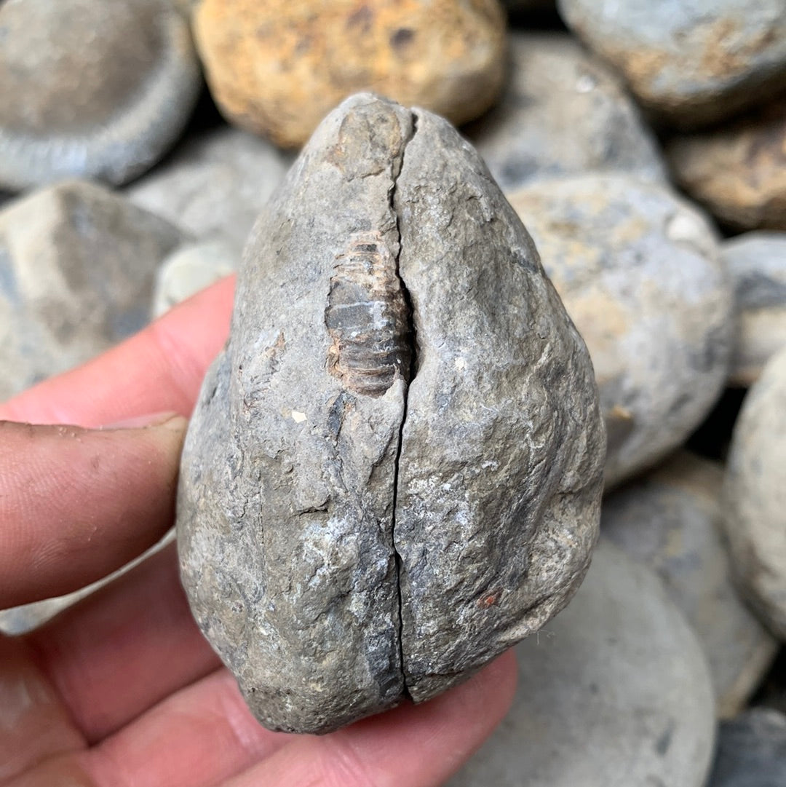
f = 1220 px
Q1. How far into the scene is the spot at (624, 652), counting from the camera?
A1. approx. 22.8 cm

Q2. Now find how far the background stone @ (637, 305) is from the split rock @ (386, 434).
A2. approx. 8.6 cm

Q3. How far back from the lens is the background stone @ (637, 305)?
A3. approx. 23.0 cm

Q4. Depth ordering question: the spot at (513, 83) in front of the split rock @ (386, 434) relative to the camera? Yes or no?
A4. no

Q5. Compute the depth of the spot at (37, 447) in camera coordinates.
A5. approx. 18.7 cm

